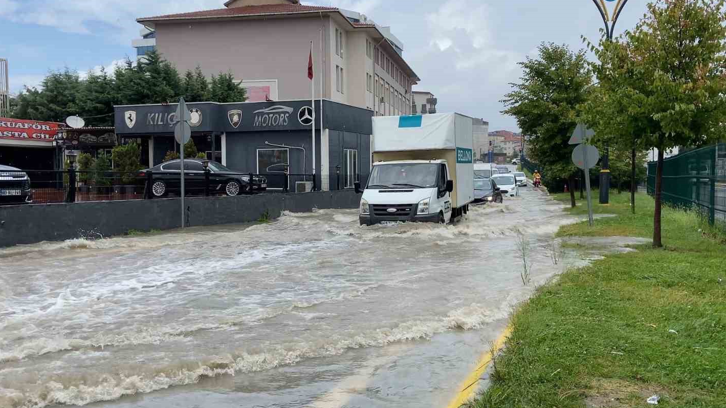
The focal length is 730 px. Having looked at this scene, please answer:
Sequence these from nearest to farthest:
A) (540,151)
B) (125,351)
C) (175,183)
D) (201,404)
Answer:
(201,404)
(125,351)
(175,183)
(540,151)

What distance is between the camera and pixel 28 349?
6.78 m

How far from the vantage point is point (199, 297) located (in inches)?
382

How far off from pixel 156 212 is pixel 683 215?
13.8m

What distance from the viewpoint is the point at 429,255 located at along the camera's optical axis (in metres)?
14.2

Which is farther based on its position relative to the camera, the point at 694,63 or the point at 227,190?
the point at 227,190

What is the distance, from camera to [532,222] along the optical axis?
2312 centimetres

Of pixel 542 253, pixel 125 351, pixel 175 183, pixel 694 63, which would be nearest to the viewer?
pixel 125 351

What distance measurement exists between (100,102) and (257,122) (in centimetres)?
1462

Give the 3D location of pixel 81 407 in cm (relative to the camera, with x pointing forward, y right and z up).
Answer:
(523, -201, -145)

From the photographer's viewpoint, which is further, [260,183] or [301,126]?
[301,126]

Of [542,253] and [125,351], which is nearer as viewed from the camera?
[125,351]

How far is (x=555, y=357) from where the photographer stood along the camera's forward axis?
541cm

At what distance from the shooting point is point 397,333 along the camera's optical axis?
7.46 meters

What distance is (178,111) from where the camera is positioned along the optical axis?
1877 cm

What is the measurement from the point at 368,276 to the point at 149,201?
9.38m

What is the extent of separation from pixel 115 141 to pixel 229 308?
106 ft

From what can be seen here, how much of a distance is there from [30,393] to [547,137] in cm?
2596

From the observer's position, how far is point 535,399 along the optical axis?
444 centimetres

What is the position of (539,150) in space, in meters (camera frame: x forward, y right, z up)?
(29.79, 7.18, 2.16)

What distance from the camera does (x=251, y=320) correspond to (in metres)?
8.20

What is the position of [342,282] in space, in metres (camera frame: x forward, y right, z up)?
(11.02, -0.31, -1.19)

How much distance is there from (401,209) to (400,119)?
3.61 metres
